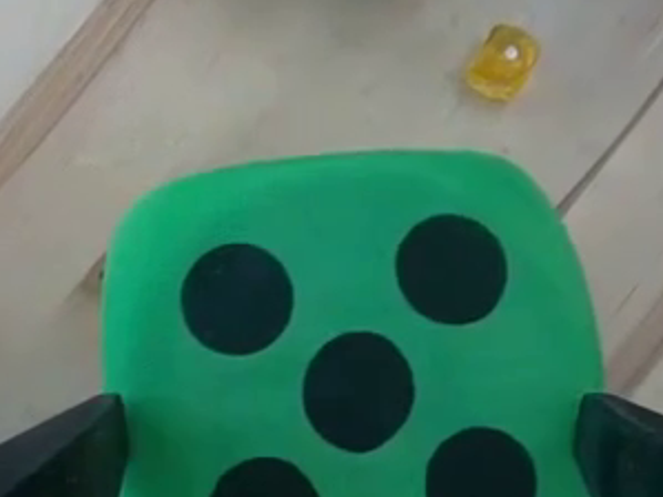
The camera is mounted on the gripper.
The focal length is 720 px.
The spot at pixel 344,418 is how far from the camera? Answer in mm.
I'd estimate 107 mm.
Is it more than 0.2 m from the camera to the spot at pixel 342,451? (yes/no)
no
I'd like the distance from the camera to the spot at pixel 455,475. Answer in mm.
Depth: 108 mm.
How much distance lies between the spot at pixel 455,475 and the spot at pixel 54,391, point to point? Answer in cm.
Around 11.7 cm, point to point.
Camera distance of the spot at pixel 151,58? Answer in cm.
That's 19.2 cm.
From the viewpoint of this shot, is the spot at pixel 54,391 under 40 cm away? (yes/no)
yes
